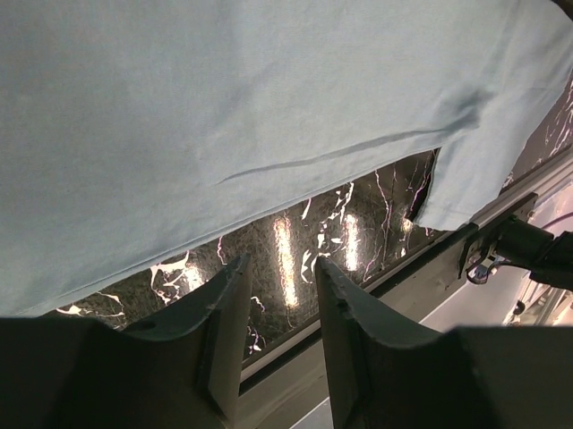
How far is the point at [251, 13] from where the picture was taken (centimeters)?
The camera is 17.2 centimeters from the point at [251, 13].
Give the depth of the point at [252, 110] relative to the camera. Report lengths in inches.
Its depth is about 7.8 inches.
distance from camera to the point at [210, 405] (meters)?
0.077 meters, roughly.
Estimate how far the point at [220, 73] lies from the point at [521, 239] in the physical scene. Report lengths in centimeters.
I'd say 50.6 centimeters.
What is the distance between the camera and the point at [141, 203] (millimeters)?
Depth: 183 millimeters.
